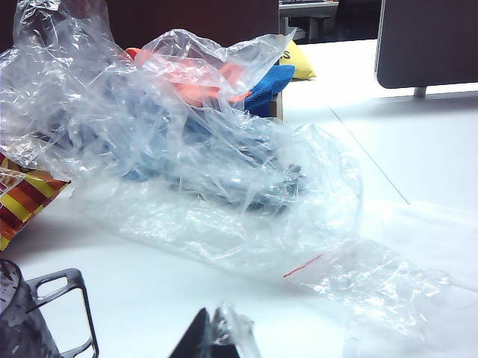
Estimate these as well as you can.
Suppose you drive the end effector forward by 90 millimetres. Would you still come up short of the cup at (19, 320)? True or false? false
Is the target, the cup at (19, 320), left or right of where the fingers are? Left!
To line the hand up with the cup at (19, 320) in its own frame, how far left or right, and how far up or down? Left 110 millimetres and down 76 millimetres
